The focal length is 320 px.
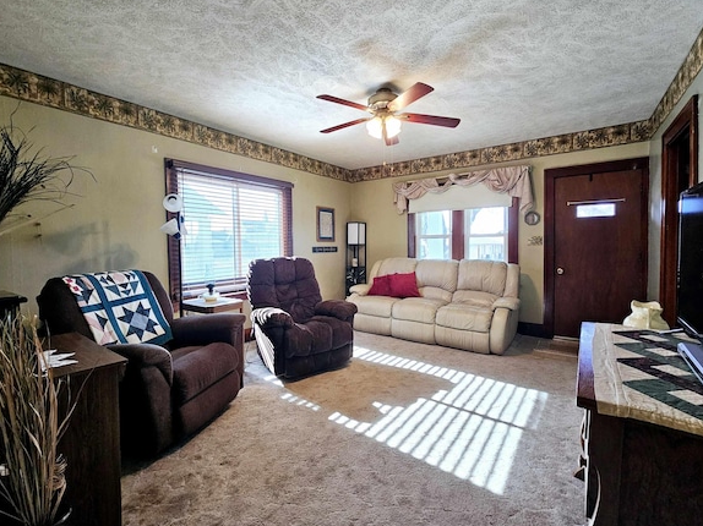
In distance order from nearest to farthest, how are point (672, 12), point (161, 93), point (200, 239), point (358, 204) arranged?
point (672, 12) < point (161, 93) < point (200, 239) < point (358, 204)

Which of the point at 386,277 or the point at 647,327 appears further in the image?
the point at 386,277

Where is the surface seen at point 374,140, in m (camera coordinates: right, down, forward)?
(0.28, -1.51, 3.88)

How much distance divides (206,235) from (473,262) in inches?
130

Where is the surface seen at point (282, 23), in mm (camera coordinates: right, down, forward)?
(-386, -1343, 1763)

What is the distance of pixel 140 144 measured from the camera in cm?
294

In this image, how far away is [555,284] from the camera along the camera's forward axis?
13.0ft

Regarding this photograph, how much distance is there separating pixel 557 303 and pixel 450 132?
2.47 meters

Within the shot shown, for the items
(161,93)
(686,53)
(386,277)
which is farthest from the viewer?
(386,277)

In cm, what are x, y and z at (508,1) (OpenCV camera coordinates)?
(80, -133, 158)

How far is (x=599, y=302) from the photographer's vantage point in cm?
373

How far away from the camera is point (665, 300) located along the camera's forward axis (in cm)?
273

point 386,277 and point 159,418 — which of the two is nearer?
point 159,418

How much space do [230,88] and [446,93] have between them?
177cm

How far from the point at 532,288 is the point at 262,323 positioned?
3.36 m

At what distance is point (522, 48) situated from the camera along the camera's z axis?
1986 mm

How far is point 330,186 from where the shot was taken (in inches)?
202

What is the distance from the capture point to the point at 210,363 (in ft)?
7.06

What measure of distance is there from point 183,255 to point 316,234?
78.1 inches

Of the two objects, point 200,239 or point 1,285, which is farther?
point 200,239

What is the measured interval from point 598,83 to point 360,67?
1912mm

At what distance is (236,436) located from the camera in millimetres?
2084

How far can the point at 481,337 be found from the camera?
11.6 ft
